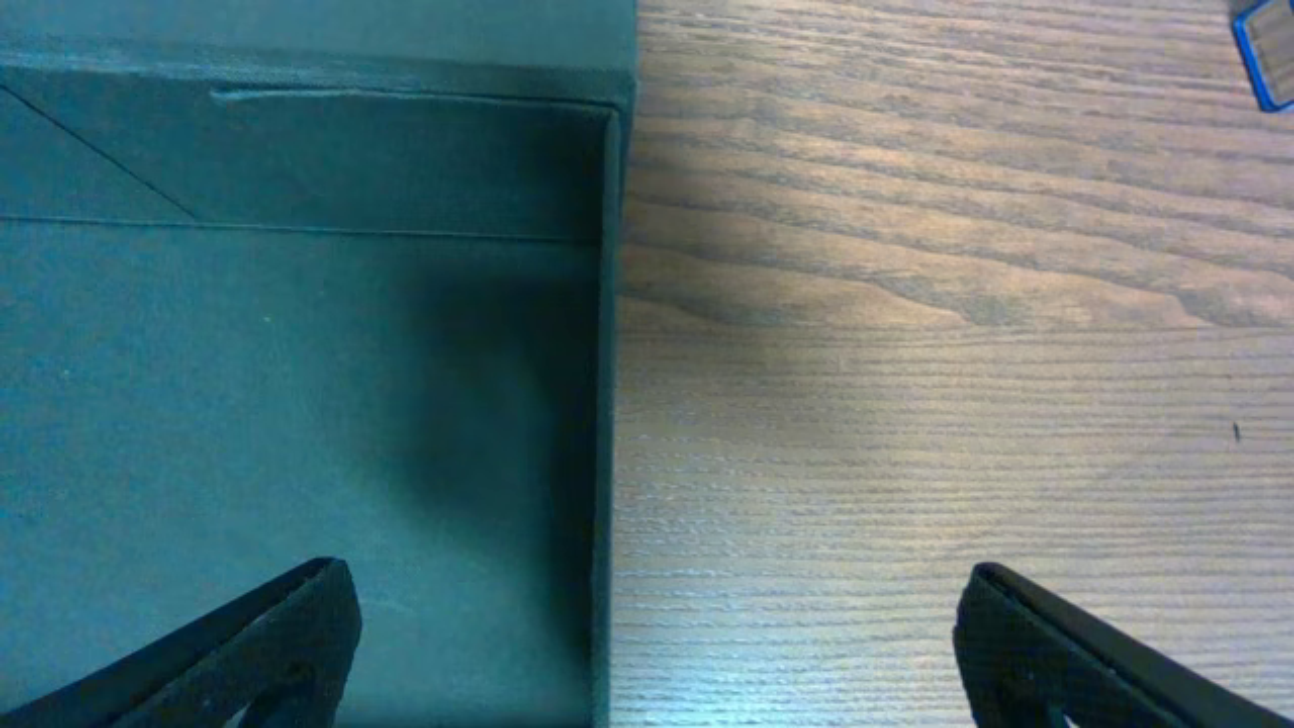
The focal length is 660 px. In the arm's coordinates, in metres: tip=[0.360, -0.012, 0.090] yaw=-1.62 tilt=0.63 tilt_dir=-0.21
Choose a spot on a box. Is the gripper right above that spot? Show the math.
Box: pixel (312, 174)
Where the gripper would land: (608, 536)
Gap right in the picture ≈ -0.075 m
Gap up in the picture ≈ 0.088 m
Picture right, in the arm's axes = (cos(yaw), sin(yaw)) = (cos(-1.62), sin(-1.62)) = (-0.049, -0.999)
Picture up, in the arm's axes = (-sin(yaw), cos(yaw)) = (0.999, -0.049)
Move = gap right * picture right + gap up * picture up = -0.075 * (-0.049, -0.999) + 0.088 * (0.999, -0.049) = (0.092, 0.071) m
New position = tip + move = (0.360, -0.012) + (0.092, 0.071) = (0.452, 0.059) m
Distance to move = sqrt(0.092^2 + 0.071^2) = 0.116 m
Lined up (within 0.02 m)? 0.116 >= 0.02, so no
